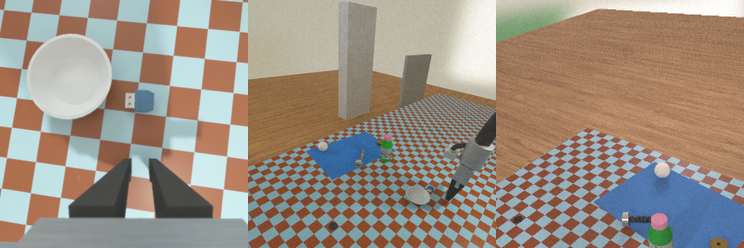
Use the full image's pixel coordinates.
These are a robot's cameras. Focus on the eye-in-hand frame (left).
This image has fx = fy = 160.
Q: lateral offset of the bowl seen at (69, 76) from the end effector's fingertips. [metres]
0.070 m to the left, approximately.
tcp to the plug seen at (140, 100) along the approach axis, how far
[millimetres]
About 5 mm along the axis.
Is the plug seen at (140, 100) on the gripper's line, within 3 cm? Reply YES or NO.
NO.
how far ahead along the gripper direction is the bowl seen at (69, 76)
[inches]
Around 0.6 in to go.
